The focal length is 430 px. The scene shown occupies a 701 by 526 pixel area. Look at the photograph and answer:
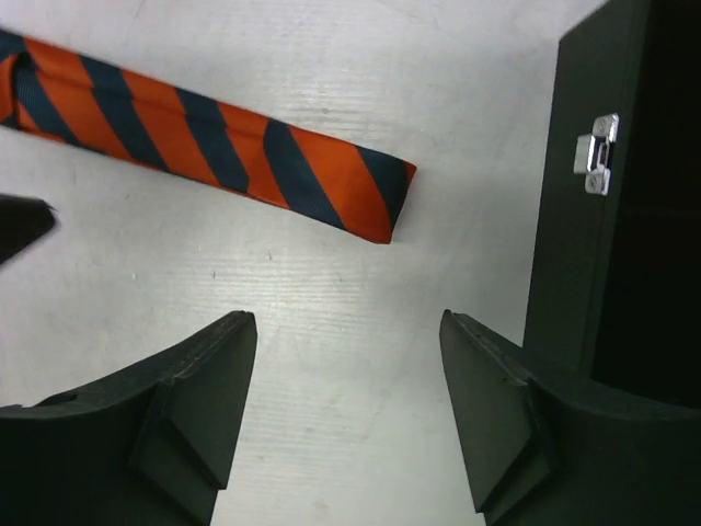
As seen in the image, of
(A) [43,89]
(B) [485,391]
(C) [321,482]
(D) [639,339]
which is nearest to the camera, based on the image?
(B) [485,391]

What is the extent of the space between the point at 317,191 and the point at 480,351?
12.4 cm

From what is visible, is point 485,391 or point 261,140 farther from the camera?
point 261,140

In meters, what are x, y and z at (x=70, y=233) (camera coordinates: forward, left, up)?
(0.275, 0.178, 0.018)

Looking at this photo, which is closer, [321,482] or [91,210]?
[91,210]

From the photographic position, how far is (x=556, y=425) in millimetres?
67

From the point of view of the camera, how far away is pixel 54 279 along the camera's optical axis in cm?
28.2

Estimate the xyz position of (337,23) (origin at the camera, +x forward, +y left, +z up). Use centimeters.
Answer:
(23.6, 0.6, 13.1)

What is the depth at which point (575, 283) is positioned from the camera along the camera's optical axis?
193 mm

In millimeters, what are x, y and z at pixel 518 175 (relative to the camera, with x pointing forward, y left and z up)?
(243, -96, 48)

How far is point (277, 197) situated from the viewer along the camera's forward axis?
211 millimetres

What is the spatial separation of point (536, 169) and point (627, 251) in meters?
0.067

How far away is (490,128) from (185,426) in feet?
0.713

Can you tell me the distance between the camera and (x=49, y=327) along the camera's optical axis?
289 mm

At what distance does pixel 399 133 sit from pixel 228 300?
0.146 m

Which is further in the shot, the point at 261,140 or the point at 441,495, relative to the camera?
the point at 441,495

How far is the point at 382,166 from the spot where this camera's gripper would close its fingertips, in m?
0.090

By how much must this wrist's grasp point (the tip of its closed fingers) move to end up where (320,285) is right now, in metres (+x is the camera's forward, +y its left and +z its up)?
(0.117, 0.014, 0.004)

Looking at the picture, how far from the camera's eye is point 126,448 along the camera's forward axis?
66mm

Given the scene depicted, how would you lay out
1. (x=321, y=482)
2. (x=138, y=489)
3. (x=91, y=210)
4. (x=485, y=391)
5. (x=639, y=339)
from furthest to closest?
(x=321, y=482), (x=91, y=210), (x=639, y=339), (x=485, y=391), (x=138, y=489)

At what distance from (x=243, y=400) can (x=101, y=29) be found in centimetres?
23.8

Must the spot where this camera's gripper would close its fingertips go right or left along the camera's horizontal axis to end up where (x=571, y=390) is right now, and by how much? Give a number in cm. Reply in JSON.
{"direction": "right", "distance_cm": 4.3}

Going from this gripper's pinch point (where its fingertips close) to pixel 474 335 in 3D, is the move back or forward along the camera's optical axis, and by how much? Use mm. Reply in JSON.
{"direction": "back", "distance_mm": 36}

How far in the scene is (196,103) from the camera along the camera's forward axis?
9.69 inches

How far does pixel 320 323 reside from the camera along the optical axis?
27.1 cm

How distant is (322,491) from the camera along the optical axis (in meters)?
0.296

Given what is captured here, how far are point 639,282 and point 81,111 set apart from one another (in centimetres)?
31.1
